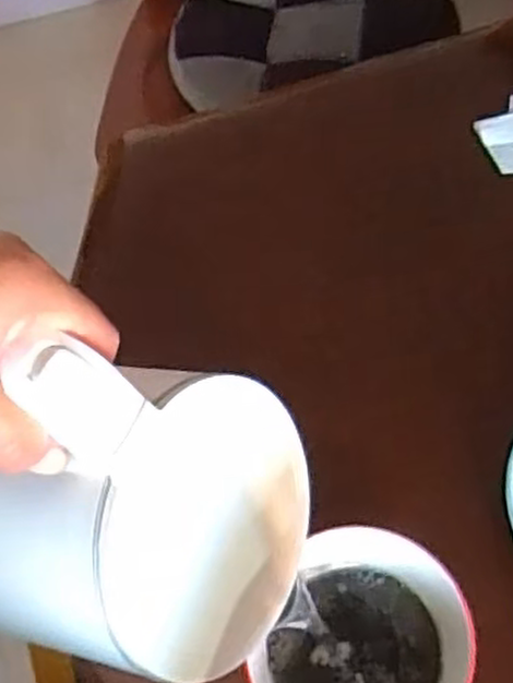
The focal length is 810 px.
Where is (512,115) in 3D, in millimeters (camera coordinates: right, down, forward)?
(222, -197, 700)

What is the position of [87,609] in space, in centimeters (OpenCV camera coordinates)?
(-6.5, 10.4, 31.8)

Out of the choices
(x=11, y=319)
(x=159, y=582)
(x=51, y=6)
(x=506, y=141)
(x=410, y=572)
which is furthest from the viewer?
(x=51, y=6)

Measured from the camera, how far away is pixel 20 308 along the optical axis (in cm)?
28.4

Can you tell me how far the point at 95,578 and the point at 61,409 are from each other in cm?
6.7

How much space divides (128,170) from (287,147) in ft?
0.46

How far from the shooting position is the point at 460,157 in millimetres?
696

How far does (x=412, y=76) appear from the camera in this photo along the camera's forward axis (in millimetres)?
740

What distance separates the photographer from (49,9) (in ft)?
6.66

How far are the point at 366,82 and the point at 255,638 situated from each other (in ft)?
1.80

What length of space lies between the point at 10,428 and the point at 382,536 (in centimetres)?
24.4

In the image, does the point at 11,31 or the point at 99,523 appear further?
the point at 11,31

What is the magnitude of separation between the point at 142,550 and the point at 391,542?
0.591 feet

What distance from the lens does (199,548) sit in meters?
0.34

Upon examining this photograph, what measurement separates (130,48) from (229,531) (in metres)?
1.13

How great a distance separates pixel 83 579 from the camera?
315mm

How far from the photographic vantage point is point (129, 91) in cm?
131.7

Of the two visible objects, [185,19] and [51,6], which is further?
[51,6]

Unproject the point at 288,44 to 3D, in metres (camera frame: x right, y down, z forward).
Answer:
(0.050, -0.456, 1.258)

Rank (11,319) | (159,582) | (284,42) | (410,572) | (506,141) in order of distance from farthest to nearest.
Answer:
(284,42) > (506,141) > (410,572) > (159,582) > (11,319)

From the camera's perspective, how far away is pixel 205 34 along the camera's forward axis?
1272 millimetres

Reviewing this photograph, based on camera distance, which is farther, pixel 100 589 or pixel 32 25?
pixel 32 25

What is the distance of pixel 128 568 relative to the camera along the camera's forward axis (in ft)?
1.03
